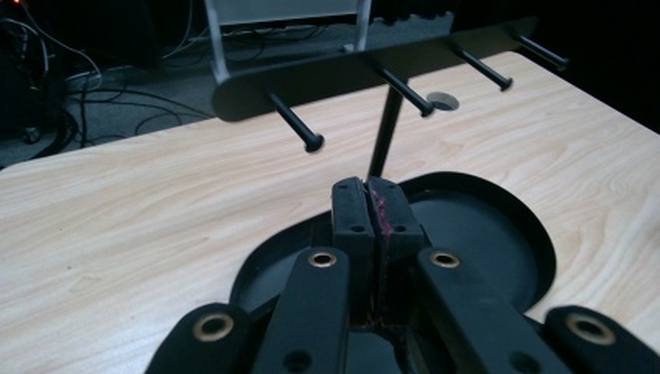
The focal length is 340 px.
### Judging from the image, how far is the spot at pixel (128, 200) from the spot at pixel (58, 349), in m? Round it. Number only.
0.14

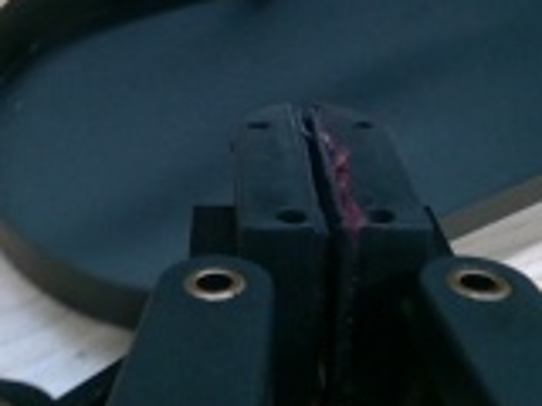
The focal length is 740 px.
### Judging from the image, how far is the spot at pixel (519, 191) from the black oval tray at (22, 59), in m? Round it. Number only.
0.19

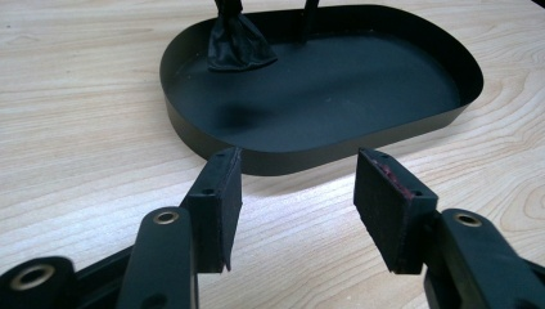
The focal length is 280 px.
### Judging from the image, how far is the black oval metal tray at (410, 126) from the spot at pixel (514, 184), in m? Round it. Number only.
0.11

